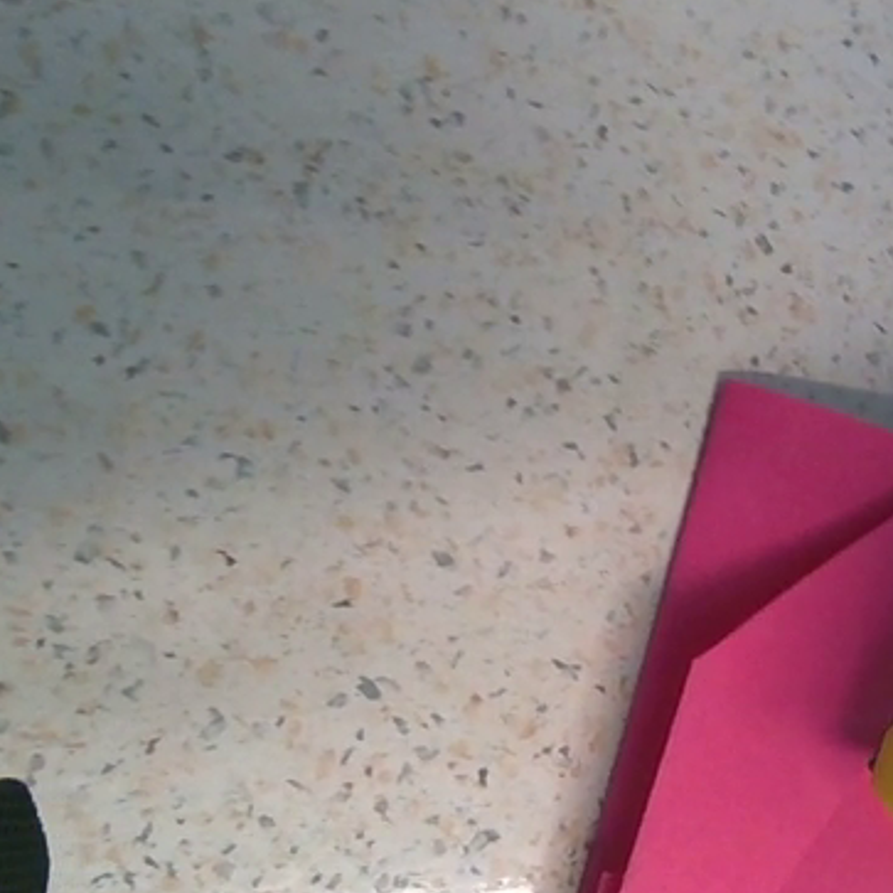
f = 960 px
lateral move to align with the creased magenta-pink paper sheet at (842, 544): 2.8 inches to the right.
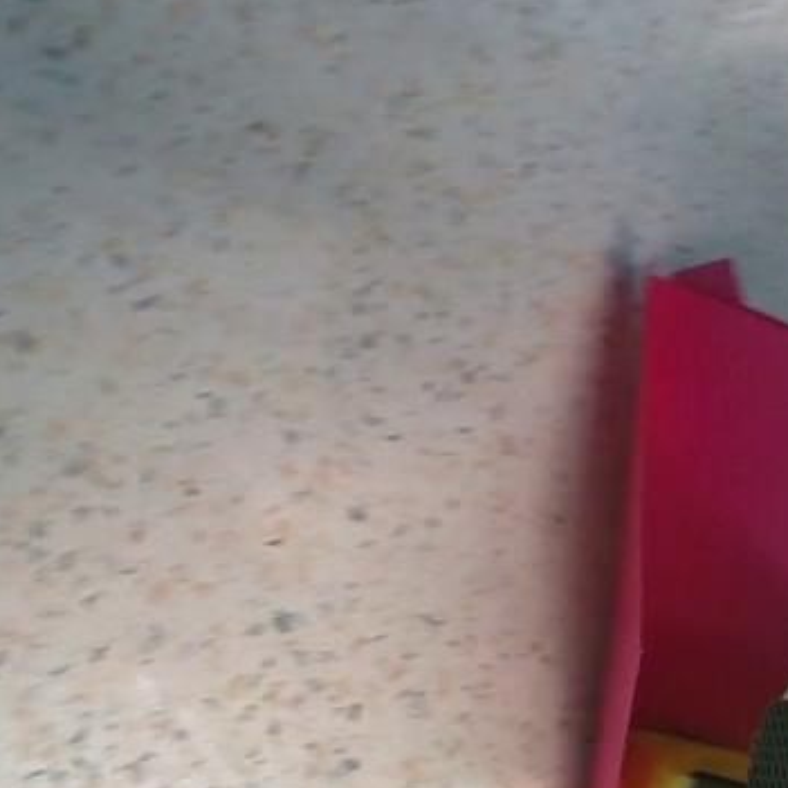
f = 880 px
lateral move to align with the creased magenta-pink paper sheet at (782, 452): 4.3 inches to the right.
